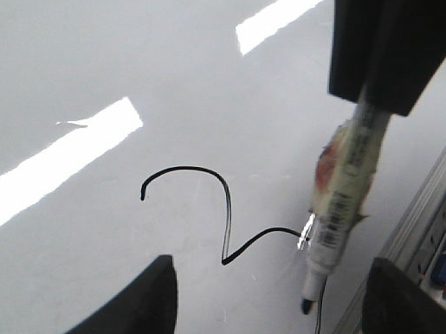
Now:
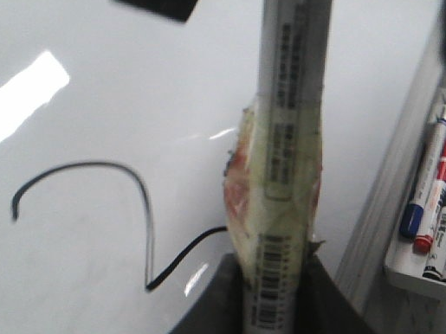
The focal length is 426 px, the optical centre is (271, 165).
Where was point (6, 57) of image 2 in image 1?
[145, 91]
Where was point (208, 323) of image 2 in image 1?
on the gripper
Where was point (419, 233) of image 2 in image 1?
out of view
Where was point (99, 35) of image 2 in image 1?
[206, 82]
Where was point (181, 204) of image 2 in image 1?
[252, 207]
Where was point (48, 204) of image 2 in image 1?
[163, 192]
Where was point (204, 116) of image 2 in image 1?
[274, 147]
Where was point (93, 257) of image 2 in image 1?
[189, 233]
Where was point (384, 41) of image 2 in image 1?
[424, 106]
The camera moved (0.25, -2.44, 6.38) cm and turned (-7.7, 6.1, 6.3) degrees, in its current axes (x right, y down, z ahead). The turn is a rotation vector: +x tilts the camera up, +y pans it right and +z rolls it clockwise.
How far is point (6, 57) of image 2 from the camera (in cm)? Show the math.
In image 1: (145, 91)
Lens distortion: small
Without the rotation = (145, 91) rotated by (7.7, -6.1, -6.3) degrees = (78, 44)
Parallax in x = 78 - 6 = 72 px
Pixels from centre = 78 - 271 = -193 px
Depth = (focal length * move right - pixels from centre * move ahead) / parallax = (426 * 0.25 - (-193) * 6.38) / 72 = (106.5 - (-1231.34)) / 72 = 1337.84 / 72 = 18.6 cm
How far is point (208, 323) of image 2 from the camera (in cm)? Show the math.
In image 1: it moves with the camera, so can't triangulate
Estimated depth ≈ 7.9 cm
